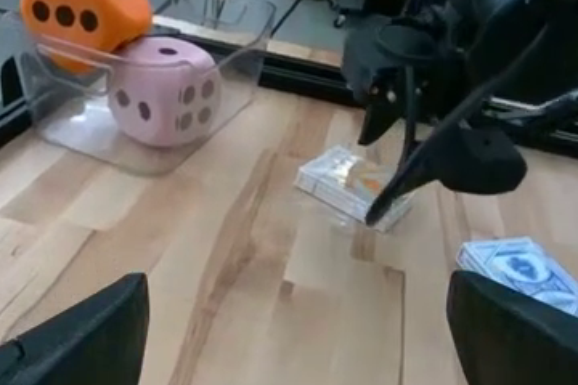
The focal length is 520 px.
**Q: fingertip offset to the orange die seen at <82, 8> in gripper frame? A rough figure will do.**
Left: 152 millimetres, up: 60 millimetres, forward: 354 millimetres

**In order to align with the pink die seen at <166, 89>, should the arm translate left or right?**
Left

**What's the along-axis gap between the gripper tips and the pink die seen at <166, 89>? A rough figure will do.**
343 millimetres

